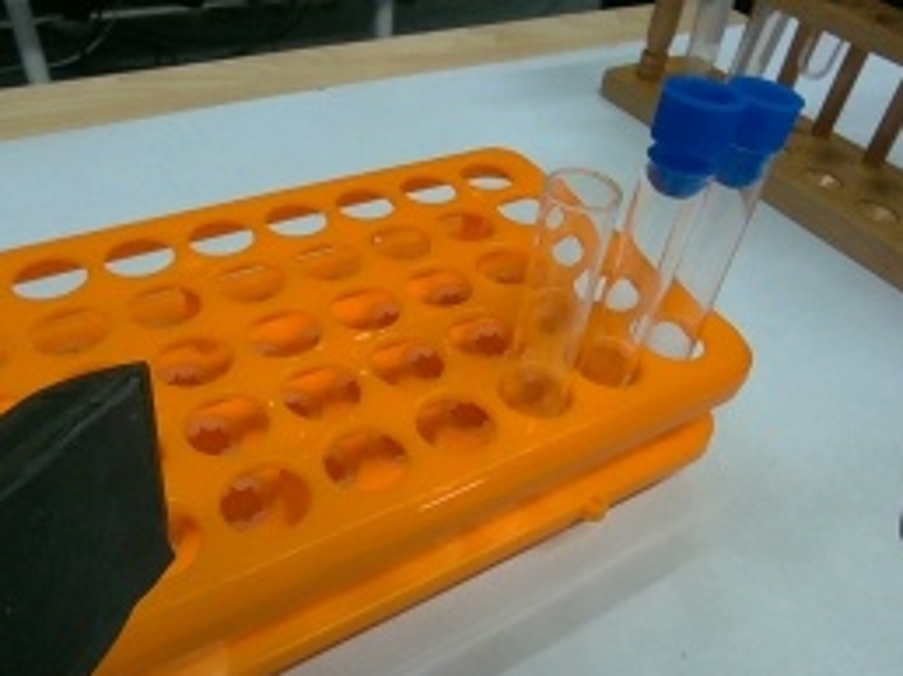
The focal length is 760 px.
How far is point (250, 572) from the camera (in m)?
0.141
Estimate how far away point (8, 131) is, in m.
0.371
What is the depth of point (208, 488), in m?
0.153
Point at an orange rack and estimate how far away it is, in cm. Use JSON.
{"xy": [309, 302], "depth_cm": 19.6}
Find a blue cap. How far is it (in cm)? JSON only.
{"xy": [694, 120], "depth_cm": 14.2}
